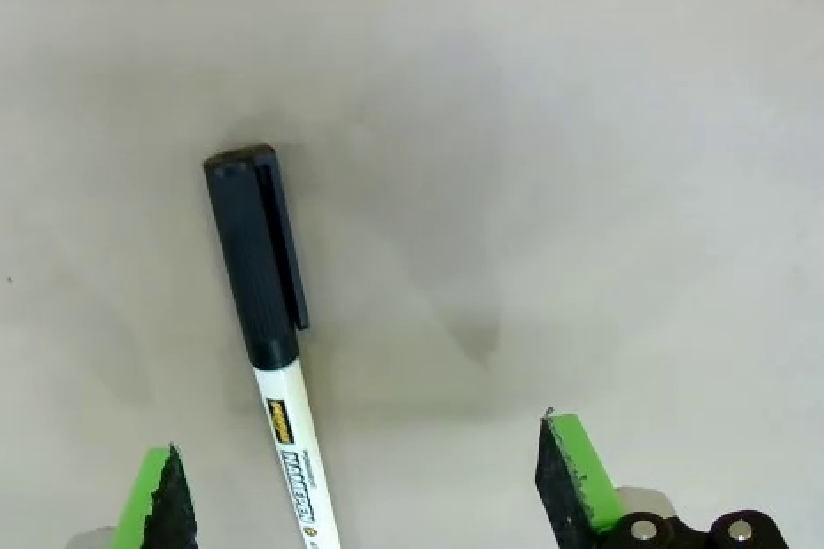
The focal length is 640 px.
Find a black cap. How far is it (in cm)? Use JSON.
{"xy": [243, 176], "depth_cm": 12.7}
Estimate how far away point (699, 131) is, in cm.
14.0
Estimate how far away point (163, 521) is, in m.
0.112
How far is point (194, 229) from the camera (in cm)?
14.3
